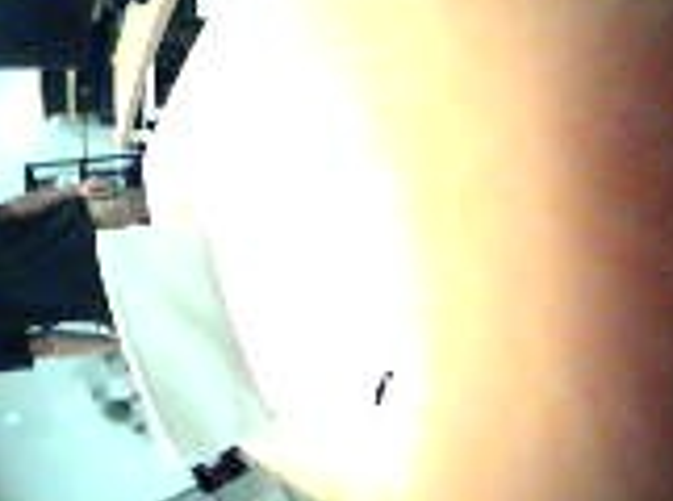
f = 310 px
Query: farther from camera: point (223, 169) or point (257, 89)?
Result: point (223, 169)
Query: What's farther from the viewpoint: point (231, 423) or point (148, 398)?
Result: point (231, 423)
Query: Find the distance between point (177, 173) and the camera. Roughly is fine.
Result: 55 cm
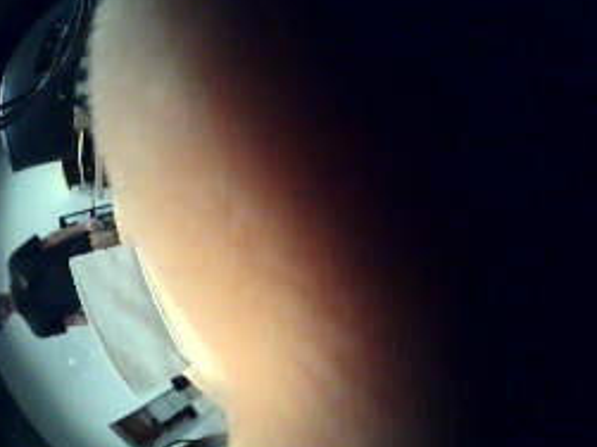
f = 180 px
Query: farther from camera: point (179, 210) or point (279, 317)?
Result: point (179, 210)
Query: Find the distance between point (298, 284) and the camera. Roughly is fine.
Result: 8 cm
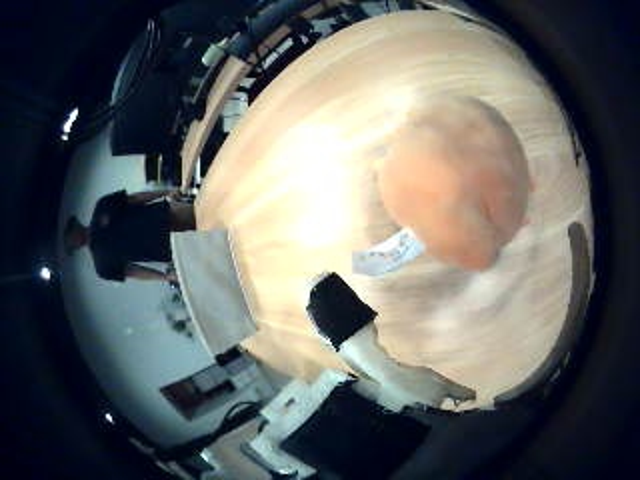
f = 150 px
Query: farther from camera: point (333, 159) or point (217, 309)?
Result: point (217, 309)
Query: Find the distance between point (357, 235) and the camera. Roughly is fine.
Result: 18 cm
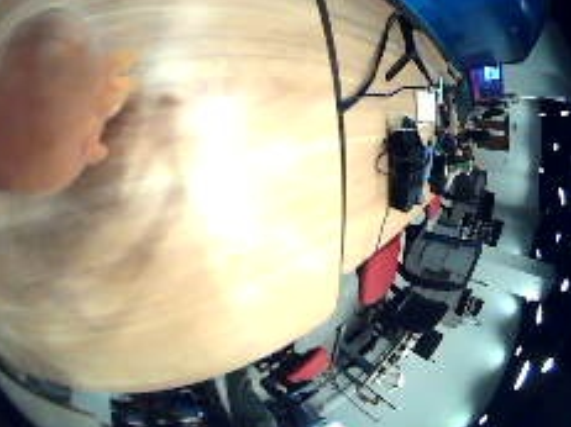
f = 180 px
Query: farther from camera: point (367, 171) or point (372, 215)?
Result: point (372, 215)
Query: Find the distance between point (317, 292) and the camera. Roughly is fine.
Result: 30 cm
